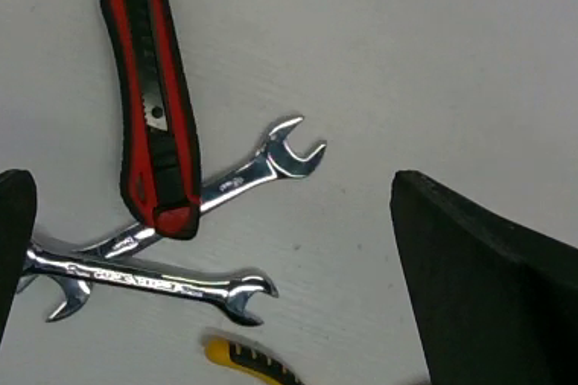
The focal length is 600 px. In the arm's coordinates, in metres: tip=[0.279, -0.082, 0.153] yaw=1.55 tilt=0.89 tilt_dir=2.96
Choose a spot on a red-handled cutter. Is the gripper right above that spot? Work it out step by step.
Red-handled cutter: at (160, 163)
Where the gripper would land: (166, 150)
Offset right in the image ≈ -0.004 m
Offset up in the image ≈ -0.006 m
Image right, in the arm's axes = (cos(yaw), sin(yaw)) = (cos(1.55), sin(1.55)) = (0.021, 1.000)
Image up, in the arm's axes = (-sin(yaw), cos(yaw)) = (-1.000, 0.021)
Move = offset right × image right + offset up × image up = -0.004 × (0.021, 1.000) + (-0.006) × (-1.000, 0.021) = (0.006, -0.004) m
Goal = tip + move = (0.279, -0.082) + (0.006, -0.004) = (0.285, -0.086) m
Length of the move = √(0.006² + (-0.004)²) = 0.007 m
Lined up (within 0.02 m)? 0.007 < 0.02, so yes
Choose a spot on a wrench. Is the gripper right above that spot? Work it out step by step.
Wrench: at (227, 292)
Where the gripper would land: (166, 150)
Offset right in the image ≈ 0.033 m
Offset up in the image ≈ -0.076 m
Image right, in the arm's axes = (cos(yaw), sin(yaw)) = (cos(1.55), sin(1.55)) = (0.021, 1.000)
Image up, in the arm's axes = (-sin(yaw), cos(yaw)) = (-1.000, 0.021)
Move = offset right × image right + offset up × image up = 0.033 × (0.021, 1.000) + (-0.076) × (-1.000, 0.021) = (0.077, 0.031) m
Goal = tip + move = (0.279, -0.082) + (0.077, 0.031) = (0.356, -0.051) m
Length of the move = √(0.077² + 0.031²) = 0.083 m
Lined up (within 0.02 m)? 0.083 ≥ 0.02, so no
